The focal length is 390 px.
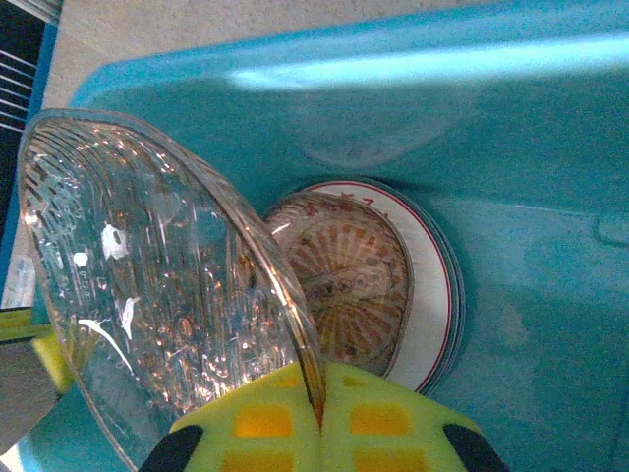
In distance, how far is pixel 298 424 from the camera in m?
0.065

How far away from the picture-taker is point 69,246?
15.2 centimetres

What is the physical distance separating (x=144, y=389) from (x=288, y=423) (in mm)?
119

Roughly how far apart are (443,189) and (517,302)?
9.0 cm

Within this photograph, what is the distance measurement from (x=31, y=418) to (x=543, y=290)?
0.992 ft

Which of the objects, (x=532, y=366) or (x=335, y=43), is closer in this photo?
(x=335, y=43)

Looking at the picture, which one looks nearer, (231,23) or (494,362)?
(494,362)

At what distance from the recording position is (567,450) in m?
0.233

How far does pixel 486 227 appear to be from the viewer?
270 millimetres

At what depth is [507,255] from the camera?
0.860ft

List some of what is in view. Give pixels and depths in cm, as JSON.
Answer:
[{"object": "translucent smoky-brown rounded-square plate", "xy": [148, 296], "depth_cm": 15.0}]

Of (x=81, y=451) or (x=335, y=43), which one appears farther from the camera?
(x=81, y=451)

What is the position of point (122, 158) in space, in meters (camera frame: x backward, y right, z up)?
(-0.120, -0.061, 0.025)

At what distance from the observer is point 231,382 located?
0.137 metres

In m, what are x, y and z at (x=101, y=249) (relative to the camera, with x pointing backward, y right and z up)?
(-0.150, -0.084, -0.004)

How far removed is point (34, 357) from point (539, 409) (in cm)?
29.2

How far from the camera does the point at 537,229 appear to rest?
0.255 m

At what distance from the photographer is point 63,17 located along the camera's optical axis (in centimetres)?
59.9
